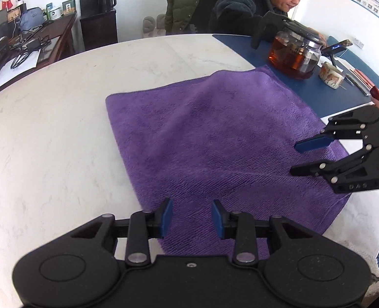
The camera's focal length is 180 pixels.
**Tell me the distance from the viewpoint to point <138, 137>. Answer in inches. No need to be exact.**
About 8 in.

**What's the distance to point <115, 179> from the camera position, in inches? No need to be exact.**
I'd say 7 in.

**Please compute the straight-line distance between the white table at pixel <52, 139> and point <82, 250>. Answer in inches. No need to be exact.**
Straight line: 8 in.

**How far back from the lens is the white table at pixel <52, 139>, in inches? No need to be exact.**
8 in.

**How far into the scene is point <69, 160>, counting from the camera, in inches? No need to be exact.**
Estimated at 7 in.

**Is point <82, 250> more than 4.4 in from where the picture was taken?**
No.

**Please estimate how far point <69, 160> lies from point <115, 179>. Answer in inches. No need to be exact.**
It's about 3 in.

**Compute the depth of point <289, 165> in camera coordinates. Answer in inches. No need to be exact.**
It's about 8 in away.

